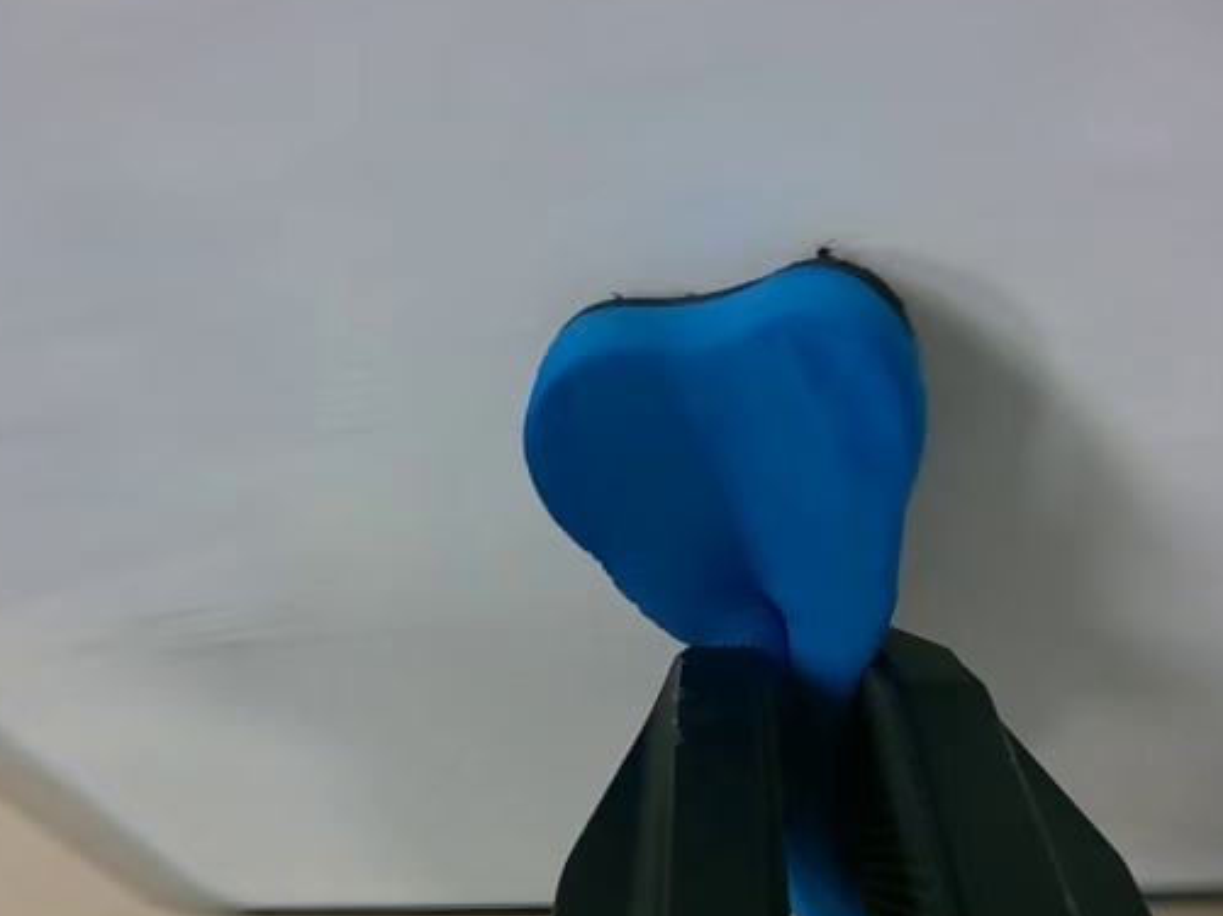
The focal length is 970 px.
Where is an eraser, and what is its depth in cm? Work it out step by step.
Pixel: (729, 454)
Endpoints: (663, 626), (807, 264)
Size in the image = √((807 − 663)² + (626 − 264)²) = 390 px
Physical size ≈ 3.5 cm
Distance from the camera = focal length × physical size ÷ size in the image = 970 × 3.5 ÷ 390 = 8.7 cm
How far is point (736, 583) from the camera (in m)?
0.086
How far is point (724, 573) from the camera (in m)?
0.086
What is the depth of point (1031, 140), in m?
0.073
